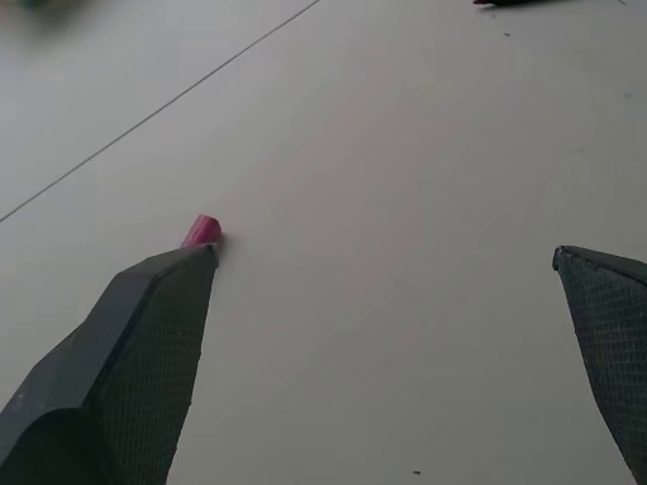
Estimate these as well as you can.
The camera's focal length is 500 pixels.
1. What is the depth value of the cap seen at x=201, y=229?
20.1 cm
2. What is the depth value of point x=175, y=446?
7.6 cm
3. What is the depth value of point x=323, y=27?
27.6 cm
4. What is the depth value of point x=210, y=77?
25.8 cm
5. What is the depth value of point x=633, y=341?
7.5 cm
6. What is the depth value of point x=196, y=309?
8.8 cm
